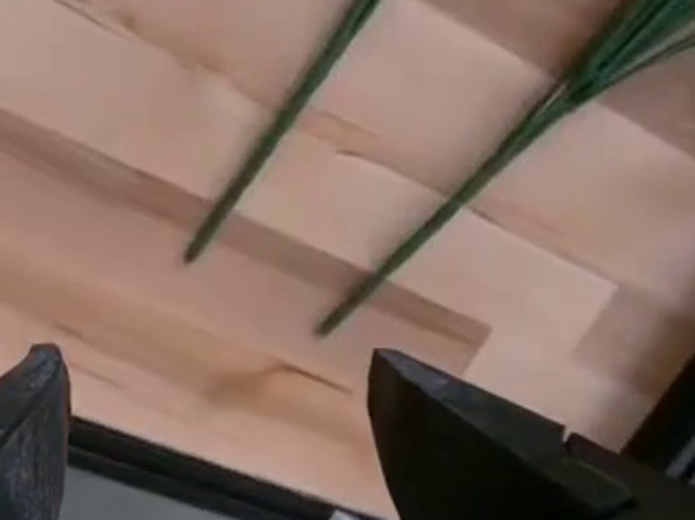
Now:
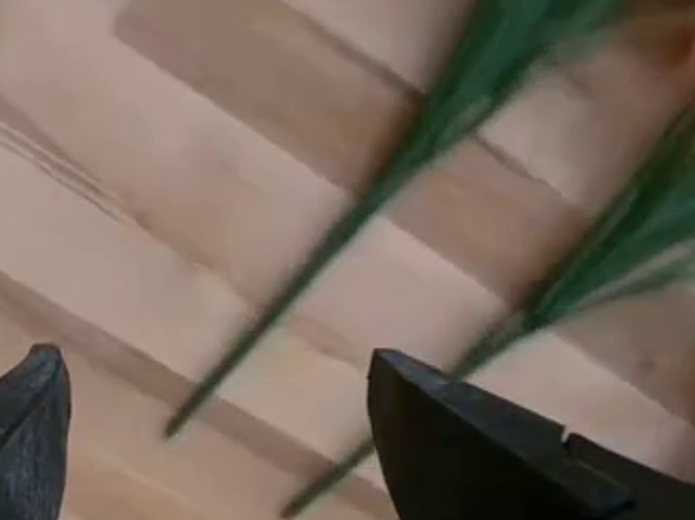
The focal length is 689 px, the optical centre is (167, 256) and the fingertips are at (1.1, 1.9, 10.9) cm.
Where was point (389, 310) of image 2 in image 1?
[415, 97]
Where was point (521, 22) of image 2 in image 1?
out of view
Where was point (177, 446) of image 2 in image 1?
[200, 272]
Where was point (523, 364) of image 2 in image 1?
[568, 144]
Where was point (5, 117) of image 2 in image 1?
out of view
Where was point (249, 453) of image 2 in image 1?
[277, 271]
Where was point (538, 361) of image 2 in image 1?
[584, 141]
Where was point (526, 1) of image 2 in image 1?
out of view
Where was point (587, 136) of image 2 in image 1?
out of view
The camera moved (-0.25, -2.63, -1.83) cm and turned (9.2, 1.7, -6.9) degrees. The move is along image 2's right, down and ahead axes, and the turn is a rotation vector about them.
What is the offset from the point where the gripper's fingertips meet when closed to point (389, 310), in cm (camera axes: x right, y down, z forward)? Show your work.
In image 1: (415, 97)
Lens distortion: small
With the camera's turn undone = (415, 97) rotated by (-9.2, -1.7, 6.9) degrees = (398, 240)
Shift in y = 240 - 310 = -70 px
Pixels from centre = 240 - 256 = -16 px
Depth = (focal length × move down - pixels from centre × move ahead) / shift = (689 × (-2.63) - (-16) × (-1.83)) / (-70) = (-1812.07 - 29.28) / (-70) = -1841.35 / (-70) = 26.3 cm
Right of the camera = (x - centre x) × depth / focal length = (389 - 167) × 26.3 / 689 = 8.5 cm
Down from the camera = (y - centre y) × depth / focal length = (310 - 256) × 26.3 / 689 = 2.1 cm
From the fingertips = (right, down, depth) - fingertips = (8.5, 2.1, 26.3) - (1.1, 1.9, 10.9) = (7.4, 0.2, 15.4) cm
Between the fingers? no
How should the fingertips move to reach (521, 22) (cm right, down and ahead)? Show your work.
In image 1: out of view, so can't triangulate
Estimated depth ≈ 22.7 cm
Right of the camera ≈ 11.8 cm
Down from the camera ≈ -7.8 cm
From the fingertips = (right, down, depth) - fingertips = (11.8, -7.8, 22.7) - (1.1, 1.9, 10.9) = (10.7, -9.7, 11.8) cm
Between the fingers? no
